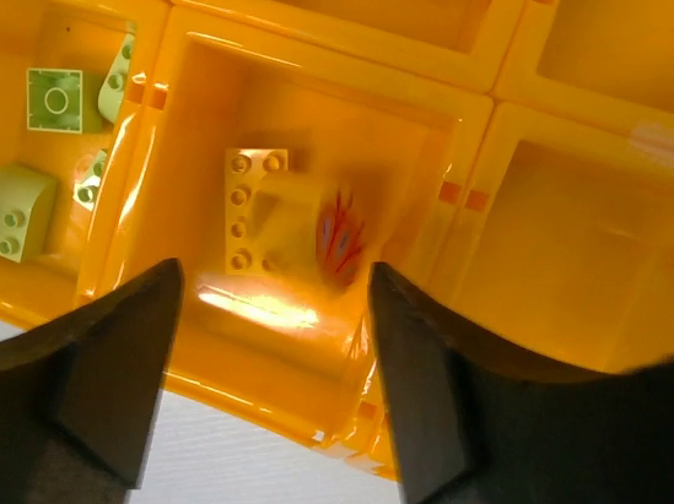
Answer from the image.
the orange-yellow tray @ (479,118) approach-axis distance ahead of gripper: 4 cm
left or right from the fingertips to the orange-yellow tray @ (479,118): right
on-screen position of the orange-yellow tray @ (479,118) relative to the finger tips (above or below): above
